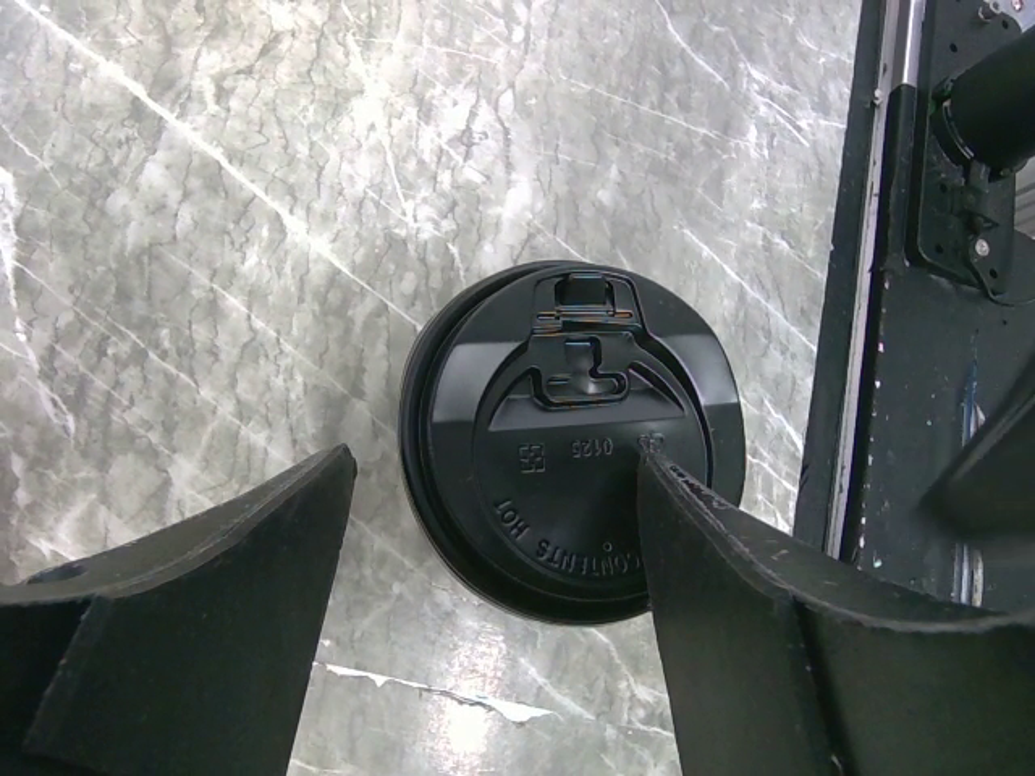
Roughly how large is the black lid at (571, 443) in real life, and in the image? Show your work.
Real size ~ 8.4 cm
Endpoints: (571, 264), (571, 621)
Apparent size = 621 - 264 = 357 px
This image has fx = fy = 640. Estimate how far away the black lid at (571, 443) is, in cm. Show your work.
Depth = focal length * real size / apparent size = 640 * 8.4 / 357 = 15.1 cm
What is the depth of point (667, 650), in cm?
11.9
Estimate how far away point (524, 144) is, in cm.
29.7
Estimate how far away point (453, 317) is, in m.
0.15
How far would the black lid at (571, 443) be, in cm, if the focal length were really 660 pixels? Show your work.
Depth = focal length * real size / apparent size = 660 * 8.4 / 357 = 15.5 cm
